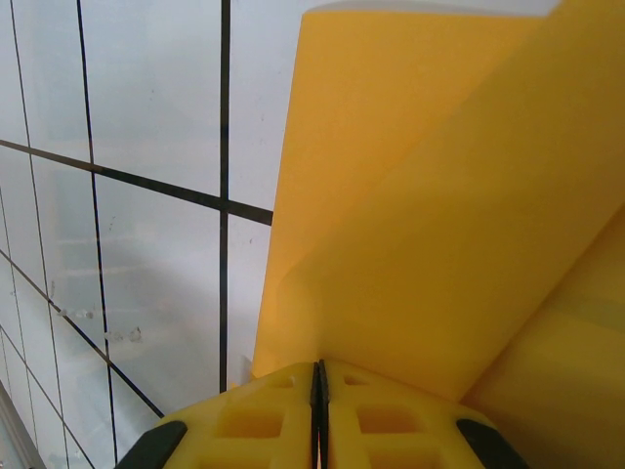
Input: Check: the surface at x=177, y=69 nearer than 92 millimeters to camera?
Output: No
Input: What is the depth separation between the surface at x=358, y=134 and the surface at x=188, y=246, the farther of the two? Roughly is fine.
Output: Approximately 51 millimeters
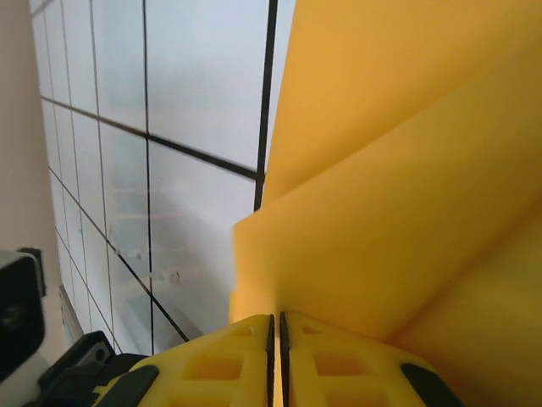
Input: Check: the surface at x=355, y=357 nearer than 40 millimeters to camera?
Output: No
